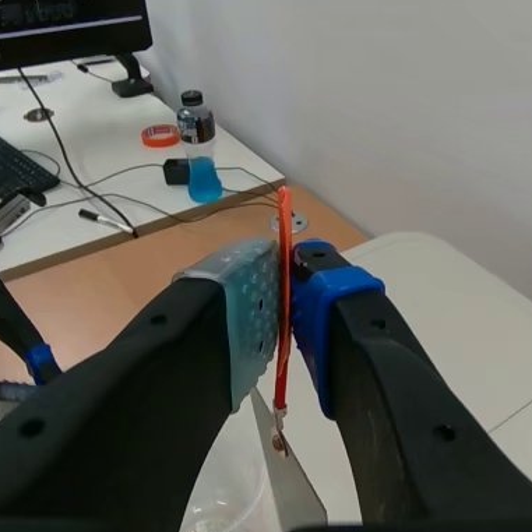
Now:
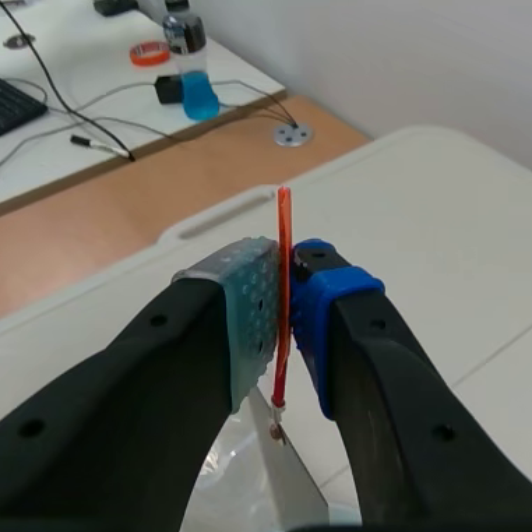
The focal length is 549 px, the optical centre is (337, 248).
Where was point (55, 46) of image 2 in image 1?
[71, 122]
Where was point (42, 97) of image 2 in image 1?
[56, 170]
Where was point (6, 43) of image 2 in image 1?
[26, 116]
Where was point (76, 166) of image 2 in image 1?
[82, 239]
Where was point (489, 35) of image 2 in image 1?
[471, 153]
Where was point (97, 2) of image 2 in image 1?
[114, 83]
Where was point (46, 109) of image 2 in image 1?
[59, 182]
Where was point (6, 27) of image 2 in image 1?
[27, 100]
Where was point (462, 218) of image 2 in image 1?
[439, 322]
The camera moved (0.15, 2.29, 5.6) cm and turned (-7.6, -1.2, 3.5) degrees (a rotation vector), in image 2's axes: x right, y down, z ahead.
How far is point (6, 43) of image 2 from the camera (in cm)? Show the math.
In image 1: (26, 116)
Lens distortion: too large to triangulate
Depth ~ 136.1 cm
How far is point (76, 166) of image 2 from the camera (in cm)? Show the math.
In image 1: (82, 239)
Lens distortion: small
With the camera's turn undone = (82, 239) rotated by (7.6, 1.2, -3.5) degrees = (91, 181)
Shift in x = 91 - 76 = 15 px
Pixels from centre = 91 - 337 = -246 px
Depth = (focal length * move right - pixels from centre * move ahead) / shift = (549 * 0.15 - (-246) * 5.6) / 15 = (82.35 - (-1377.6)) / 15 = 1459.95 / 15 = 97.3 cm
